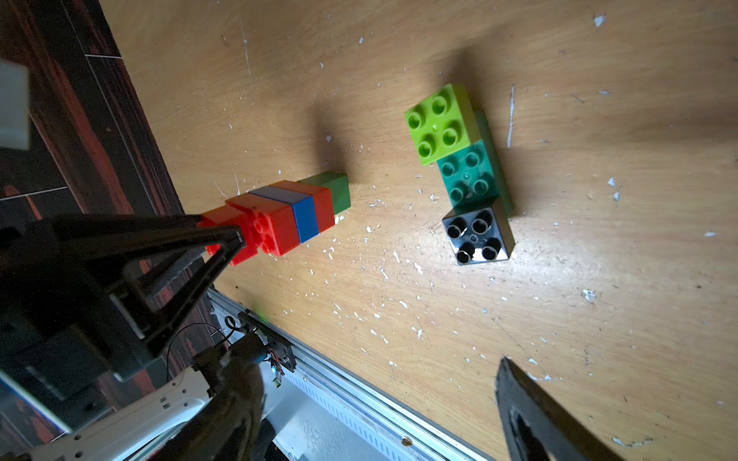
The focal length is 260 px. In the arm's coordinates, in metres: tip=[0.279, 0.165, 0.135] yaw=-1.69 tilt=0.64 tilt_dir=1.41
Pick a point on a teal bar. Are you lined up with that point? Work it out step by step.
Teal bar: at (469, 176)
Where the gripper would land if lowered straight down: (462, 264)
Error right in the image ≈ -0.010 m (measured in the arm's xy plane; from this camera angle, the point appears right of the landing spot)
Error up in the image ≈ 0.046 m
Image right, in the arm's axes = (cos(yaw), sin(yaw)) = (cos(-1.69), sin(-1.69)) = (-0.119, -0.993)
Image up, in the arm's axes = (-sin(yaw), cos(yaw)) = (0.993, -0.119)
Move = error right * image right + error up * image up = -0.010 * (-0.119, -0.993) + 0.046 * (0.993, -0.119) = (0.047, 0.004) m
Target = tip + move = (0.279, 0.165) + (0.047, 0.004) = (0.326, 0.169) m
Distance to move = sqrt(0.047^2 + 0.004^2) = 0.047 m
Lined up (within 0.02 m)? 0.047 >= 0.02, so no
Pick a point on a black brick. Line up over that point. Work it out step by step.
Black brick: at (477, 235)
Where the gripper would land if lowered straight down: (462, 264)
Error right in the image ≈ 0.005 m
Error up in the image ≈ 0.020 m
Image right, in the arm's axes = (cos(yaw), sin(yaw)) = (cos(-1.69), sin(-1.69)) = (-0.119, -0.993)
Image up, in the arm's axes = (-sin(yaw), cos(yaw)) = (0.993, -0.119)
Move = error right * image right + error up * image up = 0.005 * (-0.119, -0.993) + 0.020 * (0.993, -0.119) = (0.019, -0.007) m
Target = tip + move = (0.279, 0.165) + (0.019, -0.007) = (0.298, 0.158) m
Distance to move = sqrt(0.019^2 + (-0.007)^2) = 0.02025 m
Already lined up (within 0.02 m)? 0.02025 >= 0.02, so no
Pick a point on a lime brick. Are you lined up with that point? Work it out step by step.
Lime brick: at (438, 123)
Where the gripper would land if lowered straight down: (462, 264)
Error right in the image ≈ -0.025 m
Error up in the image ≈ 0.075 m
Image right, in the arm's axes = (cos(yaw), sin(yaw)) = (cos(-1.69), sin(-1.69)) = (-0.119, -0.993)
Image up, in the arm's axes = (-sin(yaw), cos(yaw)) = (0.993, -0.119)
Move = error right * image right + error up * image up = -0.025 * (-0.119, -0.993) + 0.075 * (0.993, -0.119) = (0.077, 0.016) m
Target = tip + move = (0.279, 0.165) + (0.077, 0.016) = (0.356, 0.181) m
Distance to move = sqrt(0.077^2 + 0.016^2) = 0.079 m
Lined up (within 0.02 m)? 0.079 >= 0.02, so no
